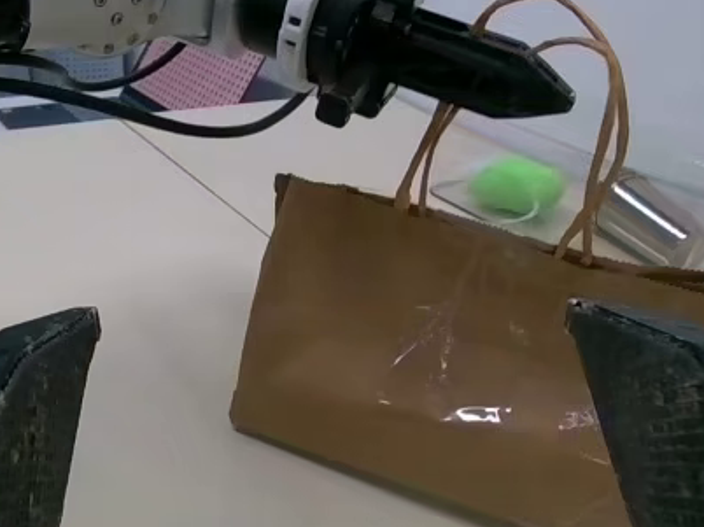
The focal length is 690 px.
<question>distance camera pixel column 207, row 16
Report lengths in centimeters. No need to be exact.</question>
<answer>I'd estimate 29 centimeters.</answer>
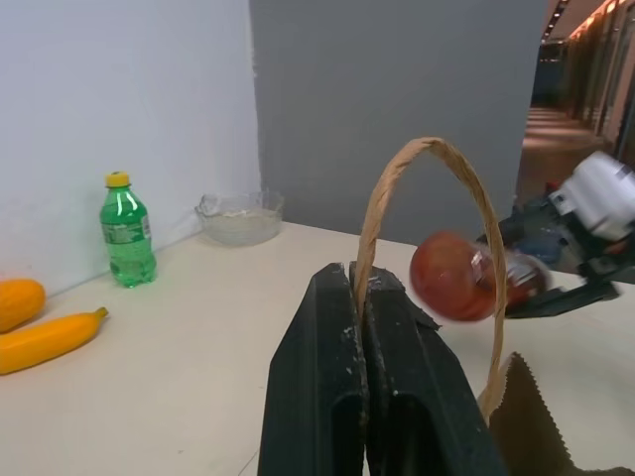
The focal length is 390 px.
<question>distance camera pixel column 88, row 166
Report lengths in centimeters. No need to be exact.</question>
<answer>I'd estimate 55 centimeters.</answer>
